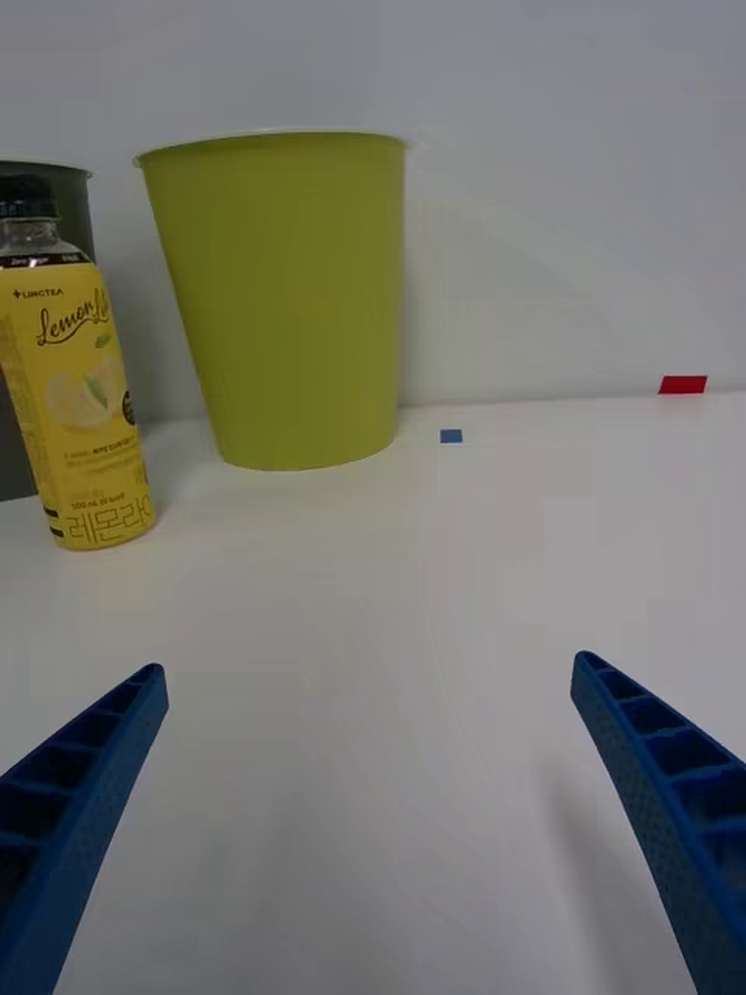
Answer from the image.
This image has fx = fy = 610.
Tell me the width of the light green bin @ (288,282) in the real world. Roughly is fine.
about 17 centimeters
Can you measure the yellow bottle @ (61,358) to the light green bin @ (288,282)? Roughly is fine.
about 16 centimeters
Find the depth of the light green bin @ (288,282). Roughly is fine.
about 41 centimeters
